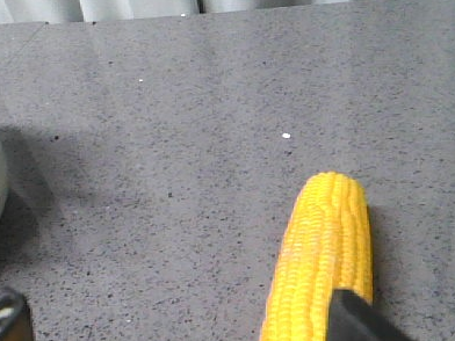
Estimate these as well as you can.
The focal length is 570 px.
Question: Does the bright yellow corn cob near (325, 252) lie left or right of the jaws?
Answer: right

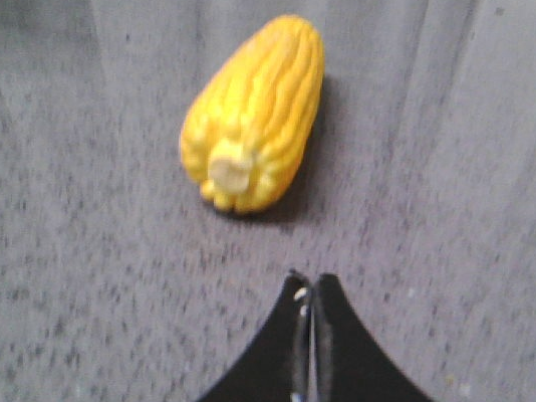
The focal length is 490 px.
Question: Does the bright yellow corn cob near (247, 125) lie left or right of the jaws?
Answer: left

